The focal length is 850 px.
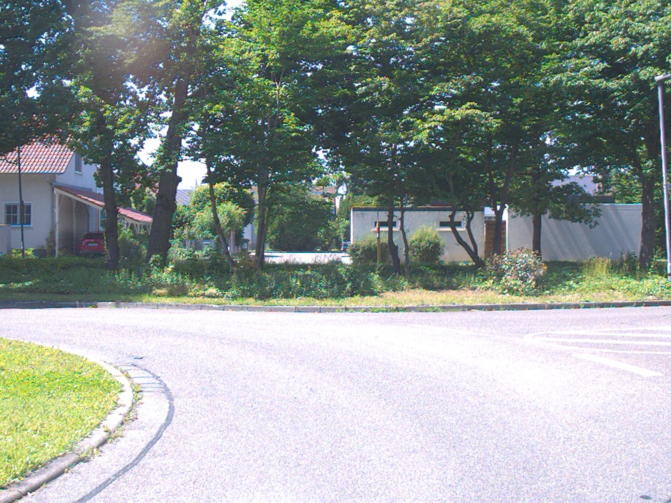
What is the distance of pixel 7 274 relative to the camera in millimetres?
25019

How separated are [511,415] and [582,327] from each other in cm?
715

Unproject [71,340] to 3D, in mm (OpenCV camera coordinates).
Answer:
(-3743, 1201, 11922)

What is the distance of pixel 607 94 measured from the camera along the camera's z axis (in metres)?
26.1

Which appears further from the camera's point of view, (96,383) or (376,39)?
(376,39)

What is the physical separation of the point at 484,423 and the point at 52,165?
38.6 m

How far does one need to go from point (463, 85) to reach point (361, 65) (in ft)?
9.81

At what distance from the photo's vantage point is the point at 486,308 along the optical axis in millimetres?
17815

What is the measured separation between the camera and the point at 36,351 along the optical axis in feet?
33.2

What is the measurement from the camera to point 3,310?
17380 millimetres

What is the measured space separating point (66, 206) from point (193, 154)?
27383 millimetres

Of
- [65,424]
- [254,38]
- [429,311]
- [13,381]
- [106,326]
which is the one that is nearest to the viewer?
[65,424]

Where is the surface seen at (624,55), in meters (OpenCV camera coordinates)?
(7.70, -4.99, 23.00)

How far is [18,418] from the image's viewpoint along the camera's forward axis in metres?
6.27

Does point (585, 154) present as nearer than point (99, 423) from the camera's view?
No

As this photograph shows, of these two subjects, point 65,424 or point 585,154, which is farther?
point 585,154

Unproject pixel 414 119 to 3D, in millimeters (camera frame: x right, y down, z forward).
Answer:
(1913, -3071, 20797)

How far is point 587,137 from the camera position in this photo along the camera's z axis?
2729 centimetres

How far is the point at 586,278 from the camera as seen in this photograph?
20.5 meters

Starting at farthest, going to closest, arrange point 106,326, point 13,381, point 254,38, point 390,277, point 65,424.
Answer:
point 390,277
point 254,38
point 106,326
point 13,381
point 65,424

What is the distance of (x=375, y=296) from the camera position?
1872cm

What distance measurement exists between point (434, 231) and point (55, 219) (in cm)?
1894

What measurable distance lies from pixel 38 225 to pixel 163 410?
37.6 m
